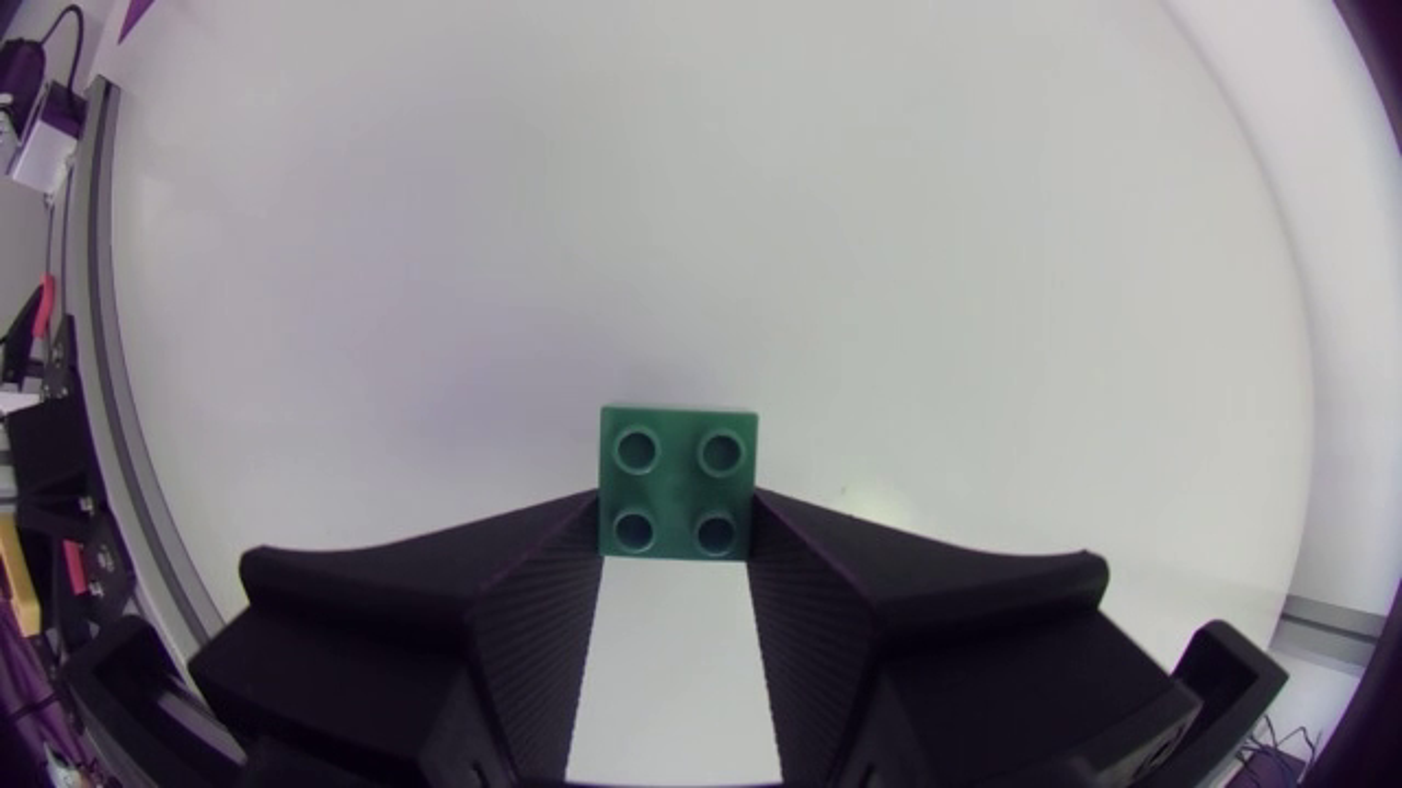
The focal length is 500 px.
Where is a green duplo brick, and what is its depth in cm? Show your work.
Pixel: (682, 484)
Endpoints: (598, 480), (753, 487)
Size in the image = √((753 − 598)² + (487 − 480)²) = 155 px
Real size ≈ 3.2 cm
Depth = focal length × real size / size in the image = 500 × 3.2 / 155 = 10.3 cm
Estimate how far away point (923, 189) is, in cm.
16.6
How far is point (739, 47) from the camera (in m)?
0.167
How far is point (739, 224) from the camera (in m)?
0.161
